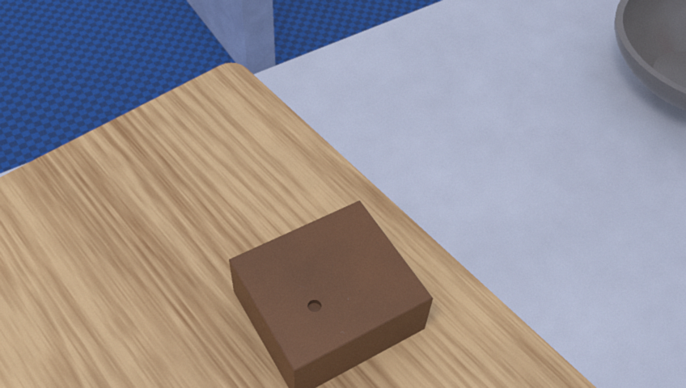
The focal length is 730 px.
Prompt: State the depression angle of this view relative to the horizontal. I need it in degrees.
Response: 52

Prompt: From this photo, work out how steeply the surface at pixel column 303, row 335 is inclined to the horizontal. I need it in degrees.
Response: 0

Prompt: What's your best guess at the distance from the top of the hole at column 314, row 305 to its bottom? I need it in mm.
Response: 3

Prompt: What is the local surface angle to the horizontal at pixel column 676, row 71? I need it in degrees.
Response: 0

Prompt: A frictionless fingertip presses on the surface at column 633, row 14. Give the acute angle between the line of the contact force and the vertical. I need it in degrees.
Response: 55

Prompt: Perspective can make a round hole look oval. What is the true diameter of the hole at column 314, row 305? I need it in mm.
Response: 7

